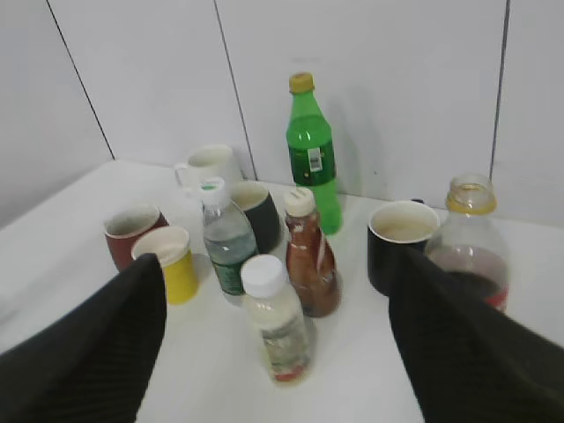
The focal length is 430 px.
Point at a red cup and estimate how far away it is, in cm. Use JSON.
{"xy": [139, 219], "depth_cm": 59.4}
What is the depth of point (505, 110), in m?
0.515
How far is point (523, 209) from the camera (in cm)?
56.5
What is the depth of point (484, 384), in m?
0.070
